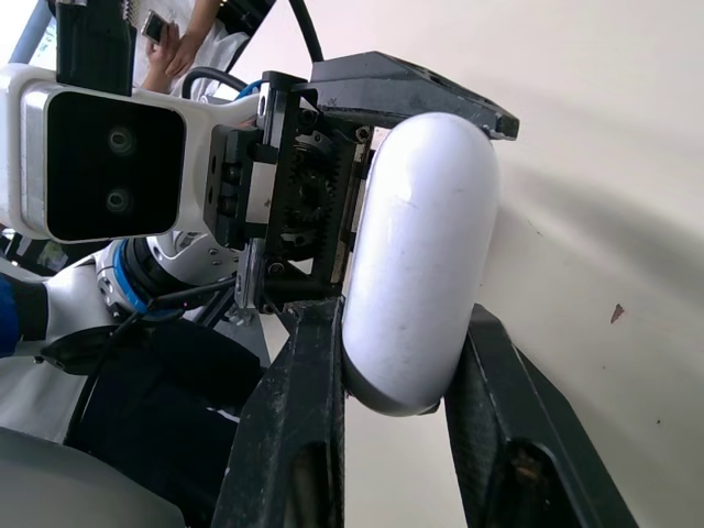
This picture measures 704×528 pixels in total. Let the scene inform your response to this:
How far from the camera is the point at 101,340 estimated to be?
0.326m

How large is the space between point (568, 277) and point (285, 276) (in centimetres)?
11.0

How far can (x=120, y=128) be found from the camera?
0.411 feet

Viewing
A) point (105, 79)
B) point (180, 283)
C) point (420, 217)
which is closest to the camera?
point (420, 217)

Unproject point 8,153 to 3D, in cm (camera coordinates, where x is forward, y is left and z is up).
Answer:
(11.3, 9.2, 3.0)

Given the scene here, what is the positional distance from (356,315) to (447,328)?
15mm

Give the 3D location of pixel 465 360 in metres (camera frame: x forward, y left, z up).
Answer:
(0.073, -0.019, -0.016)

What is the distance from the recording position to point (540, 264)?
7.05 inches

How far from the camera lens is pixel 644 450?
0.131 meters

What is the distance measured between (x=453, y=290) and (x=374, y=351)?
0.016 metres

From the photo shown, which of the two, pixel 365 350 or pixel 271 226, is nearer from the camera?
pixel 365 350

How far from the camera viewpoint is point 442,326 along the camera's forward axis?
6.8cm

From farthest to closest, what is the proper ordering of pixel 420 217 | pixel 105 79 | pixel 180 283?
pixel 180 283
pixel 105 79
pixel 420 217

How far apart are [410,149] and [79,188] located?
103mm

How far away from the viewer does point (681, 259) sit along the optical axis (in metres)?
0.144

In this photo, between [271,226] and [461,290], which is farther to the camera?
[271,226]

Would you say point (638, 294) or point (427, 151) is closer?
point (427, 151)

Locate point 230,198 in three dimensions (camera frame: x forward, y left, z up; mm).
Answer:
(142, 41, 22)

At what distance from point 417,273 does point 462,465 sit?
0.034 metres

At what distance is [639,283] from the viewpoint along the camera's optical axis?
15.0cm

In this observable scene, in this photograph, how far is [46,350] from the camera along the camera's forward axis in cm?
31.4

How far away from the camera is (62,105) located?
112 mm
